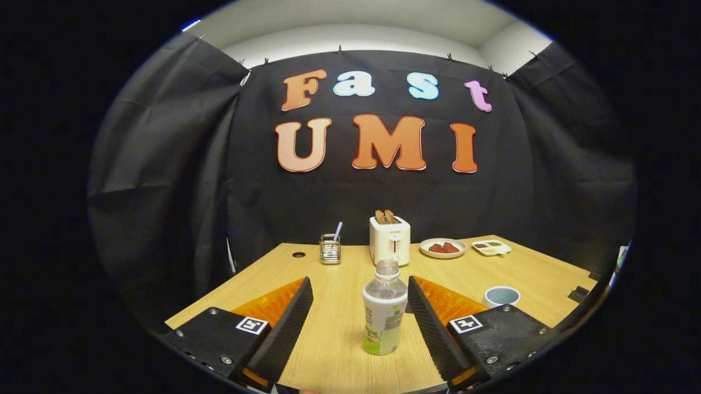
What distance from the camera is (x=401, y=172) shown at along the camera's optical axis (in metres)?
0.84

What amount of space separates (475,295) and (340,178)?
72.8 centimetres

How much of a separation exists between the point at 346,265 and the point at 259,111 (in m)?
0.97

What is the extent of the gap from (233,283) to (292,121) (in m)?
0.83

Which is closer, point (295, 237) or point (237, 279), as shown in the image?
point (237, 279)

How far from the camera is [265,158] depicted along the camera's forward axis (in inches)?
33.83

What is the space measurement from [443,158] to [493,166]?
1.123 feet

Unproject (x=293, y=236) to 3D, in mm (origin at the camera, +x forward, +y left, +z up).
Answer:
(871, 277, -216)

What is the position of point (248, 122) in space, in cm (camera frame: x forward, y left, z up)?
(85.8, 56.1, 46.9)

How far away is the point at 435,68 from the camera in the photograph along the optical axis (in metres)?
0.83

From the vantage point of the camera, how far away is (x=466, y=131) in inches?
32.68

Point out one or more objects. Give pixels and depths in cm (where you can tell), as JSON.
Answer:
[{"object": "pale blue cup", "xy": [501, 295], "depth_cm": 21.4}, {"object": "white toaster", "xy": [390, 239], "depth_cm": 55.1}, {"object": "wire holder", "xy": [329, 247]}, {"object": "small divided dish", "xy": [491, 247], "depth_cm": 59.5}, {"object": "clear plastic bottle", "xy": [384, 310]}, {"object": "wooden table", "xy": [339, 327], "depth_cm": 27.9}]

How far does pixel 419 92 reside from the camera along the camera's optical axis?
0.83 metres

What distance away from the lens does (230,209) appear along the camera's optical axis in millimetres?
817

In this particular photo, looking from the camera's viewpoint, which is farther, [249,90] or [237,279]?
[249,90]

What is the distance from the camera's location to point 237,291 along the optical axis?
364 mm

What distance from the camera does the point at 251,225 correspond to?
2.796 feet
